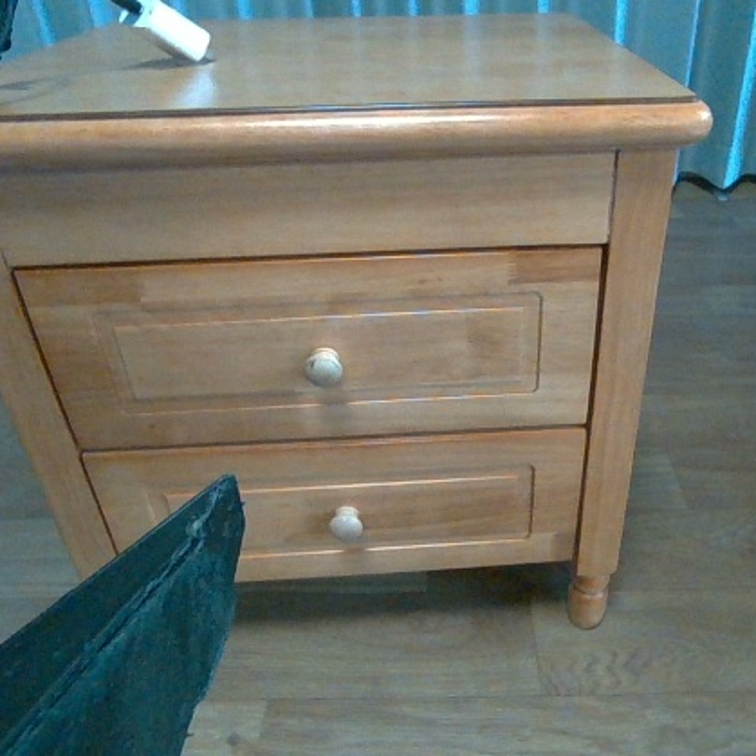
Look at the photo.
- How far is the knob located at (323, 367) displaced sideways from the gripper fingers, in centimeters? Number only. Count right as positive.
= -10.3
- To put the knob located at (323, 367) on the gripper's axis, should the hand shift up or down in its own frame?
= down
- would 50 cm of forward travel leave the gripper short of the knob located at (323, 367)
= no
